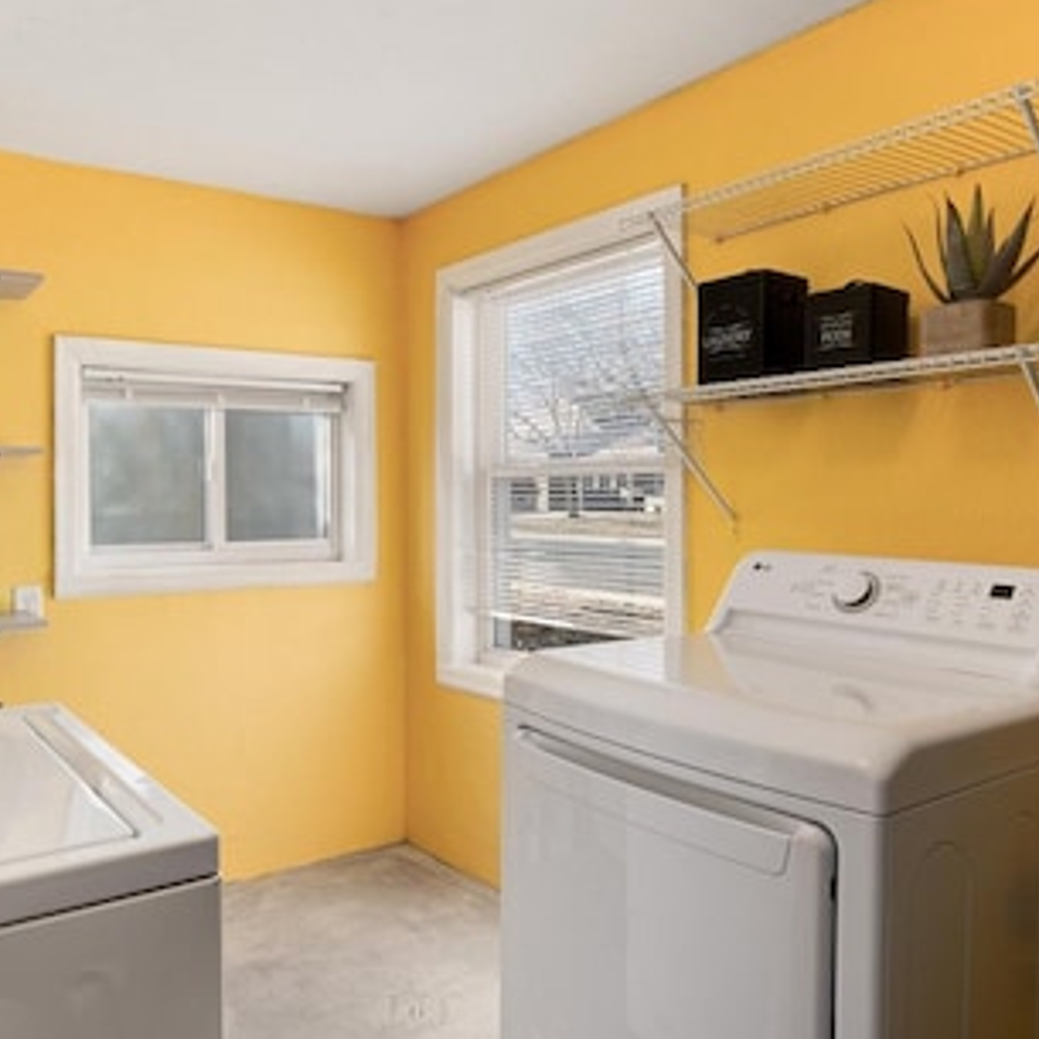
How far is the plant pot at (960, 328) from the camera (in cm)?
172.4
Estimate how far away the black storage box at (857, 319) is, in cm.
189.5
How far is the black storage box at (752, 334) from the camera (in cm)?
207.2
